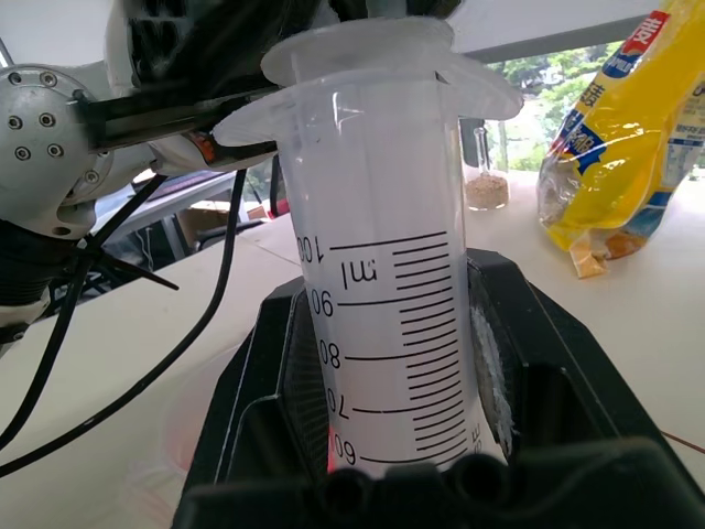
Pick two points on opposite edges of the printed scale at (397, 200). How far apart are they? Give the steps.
Physical size ≈ 8.4 cm
Edge pixels: (336, 26), (482, 439)
Size in the image = √((482 − 336)² + (439 − 26)²) = 438 px
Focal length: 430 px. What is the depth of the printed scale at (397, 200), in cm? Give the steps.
Distance from the camera = focal length × physical size / size in the image = 430 × 8.4 / 438 = 8.2 cm
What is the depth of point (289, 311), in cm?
8.1
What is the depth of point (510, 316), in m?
0.070
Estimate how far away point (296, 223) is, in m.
0.083
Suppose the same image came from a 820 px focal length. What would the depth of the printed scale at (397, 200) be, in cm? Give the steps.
Distance from the camera = focal length × physical size / size in the image = 820 × 8.4 / 438 = 15.7 cm
